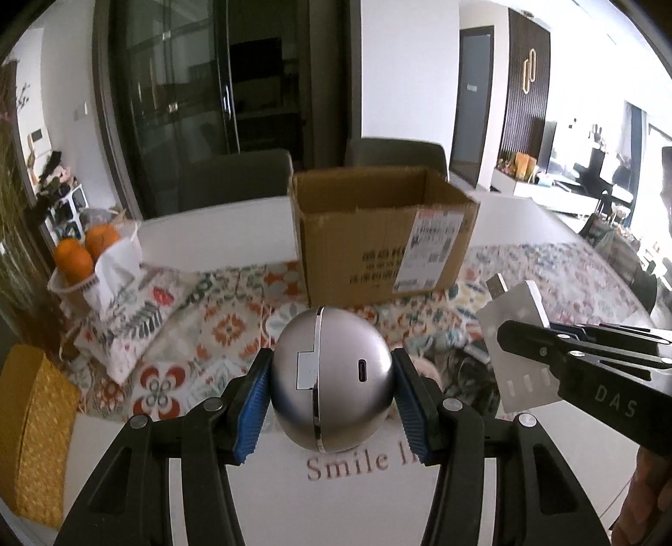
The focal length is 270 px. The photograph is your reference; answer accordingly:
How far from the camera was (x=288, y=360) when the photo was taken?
9.9 cm

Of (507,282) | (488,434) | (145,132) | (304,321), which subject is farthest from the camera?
(145,132)

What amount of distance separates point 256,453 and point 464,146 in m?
4.156

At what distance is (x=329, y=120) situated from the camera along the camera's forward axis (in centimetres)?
148.2

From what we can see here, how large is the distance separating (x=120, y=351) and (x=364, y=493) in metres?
0.340

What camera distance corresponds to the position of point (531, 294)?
12.5 centimetres

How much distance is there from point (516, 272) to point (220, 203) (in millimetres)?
777

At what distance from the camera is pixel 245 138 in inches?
111.64

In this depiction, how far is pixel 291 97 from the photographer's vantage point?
2613 millimetres

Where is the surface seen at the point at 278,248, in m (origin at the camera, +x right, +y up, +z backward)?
(-0.110, 0.046, -0.500)

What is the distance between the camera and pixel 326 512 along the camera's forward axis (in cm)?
17.3

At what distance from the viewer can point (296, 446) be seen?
22.9 cm

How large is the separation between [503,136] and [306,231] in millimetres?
2936

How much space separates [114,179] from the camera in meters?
1.194

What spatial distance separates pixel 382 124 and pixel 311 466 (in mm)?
1568

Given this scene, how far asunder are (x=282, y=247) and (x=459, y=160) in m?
3.894

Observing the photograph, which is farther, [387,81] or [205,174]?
[387,81]

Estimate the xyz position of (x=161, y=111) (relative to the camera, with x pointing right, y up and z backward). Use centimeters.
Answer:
(-104.0, 99.5, -112.3)

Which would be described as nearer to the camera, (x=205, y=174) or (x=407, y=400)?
(x=407, y=400)

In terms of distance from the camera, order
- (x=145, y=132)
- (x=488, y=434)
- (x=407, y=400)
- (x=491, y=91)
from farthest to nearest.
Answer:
(x=491, y=91)
(x=145, y=132)
(x=407, y=400)
(x=488, y=434)

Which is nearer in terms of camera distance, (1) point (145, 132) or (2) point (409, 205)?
(2) point (409, 205)

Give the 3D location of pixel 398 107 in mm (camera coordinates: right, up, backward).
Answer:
(358, 951, -1287)

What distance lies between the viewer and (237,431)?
6.5cm
